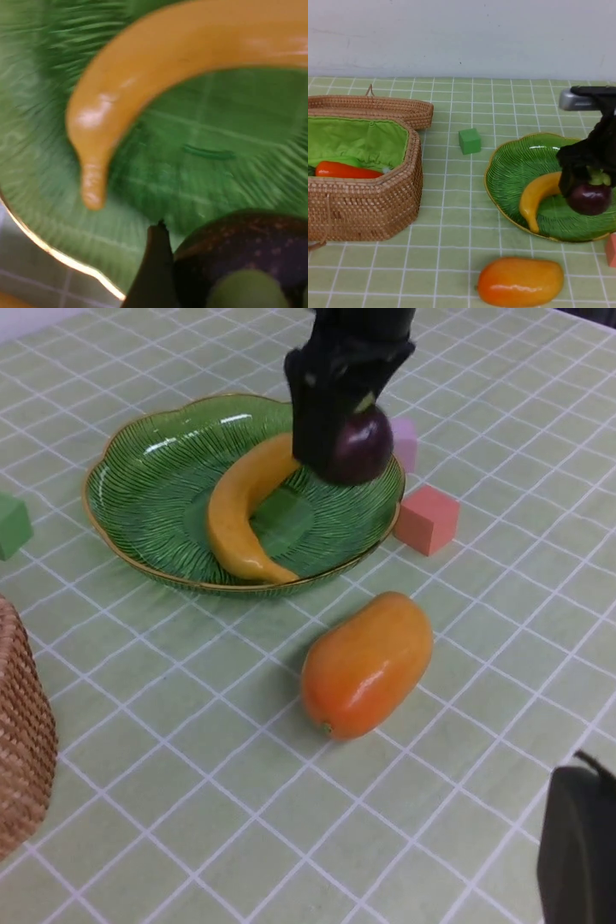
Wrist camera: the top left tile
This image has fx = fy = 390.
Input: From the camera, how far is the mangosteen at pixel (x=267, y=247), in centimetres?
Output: 11.0
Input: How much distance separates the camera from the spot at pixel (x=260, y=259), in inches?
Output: 4.3
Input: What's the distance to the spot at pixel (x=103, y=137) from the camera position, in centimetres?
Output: 15.9
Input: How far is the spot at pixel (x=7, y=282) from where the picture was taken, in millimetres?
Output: 225
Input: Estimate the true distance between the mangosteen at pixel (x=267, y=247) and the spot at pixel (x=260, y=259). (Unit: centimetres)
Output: 0.4
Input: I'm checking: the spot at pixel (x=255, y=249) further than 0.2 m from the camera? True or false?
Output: false
